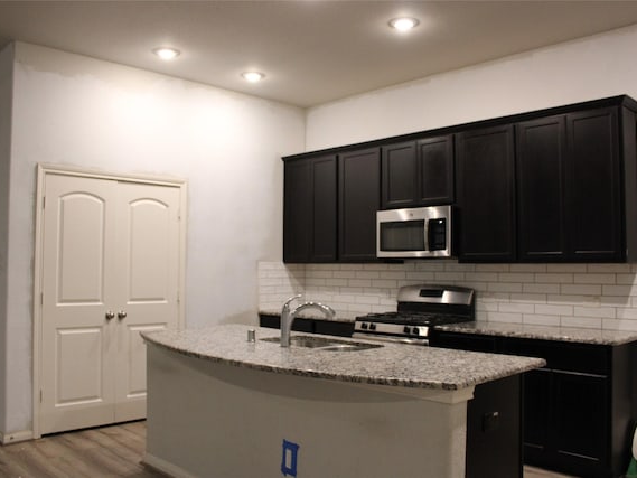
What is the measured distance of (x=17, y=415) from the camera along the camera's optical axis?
445 centimetres

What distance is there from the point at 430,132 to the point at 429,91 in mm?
655

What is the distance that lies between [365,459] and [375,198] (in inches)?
127

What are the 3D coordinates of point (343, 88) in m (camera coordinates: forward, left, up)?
(5.83, -0.24, 1.45)

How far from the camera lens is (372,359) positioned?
8.75ft

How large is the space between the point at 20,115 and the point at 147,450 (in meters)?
2.64

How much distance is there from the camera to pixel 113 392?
4919mm

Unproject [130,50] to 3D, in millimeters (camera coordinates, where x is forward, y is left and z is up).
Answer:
(4752, 1485, 1485)

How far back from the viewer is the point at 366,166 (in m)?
5.51

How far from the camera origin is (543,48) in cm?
466

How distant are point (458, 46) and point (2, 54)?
11.7ft

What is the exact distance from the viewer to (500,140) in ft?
14.8

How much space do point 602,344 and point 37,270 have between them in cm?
396

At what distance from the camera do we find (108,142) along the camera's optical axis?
497 cm

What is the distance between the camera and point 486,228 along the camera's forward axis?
4587mm

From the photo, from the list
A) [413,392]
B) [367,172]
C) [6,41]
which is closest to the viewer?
[413,392]

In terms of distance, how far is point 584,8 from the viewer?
3.93 m

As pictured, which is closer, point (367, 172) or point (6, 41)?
point (6, 41)

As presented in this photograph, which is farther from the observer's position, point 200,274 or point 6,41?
point 200,274

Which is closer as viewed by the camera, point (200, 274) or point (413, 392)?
point (413, 392)

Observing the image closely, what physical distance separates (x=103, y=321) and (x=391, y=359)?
9.93ft

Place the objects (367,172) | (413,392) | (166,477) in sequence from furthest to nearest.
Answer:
(367,172)
(166,477)
(413,392)

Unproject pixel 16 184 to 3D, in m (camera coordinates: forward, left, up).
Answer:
(4.49, 2.26, 0.41)
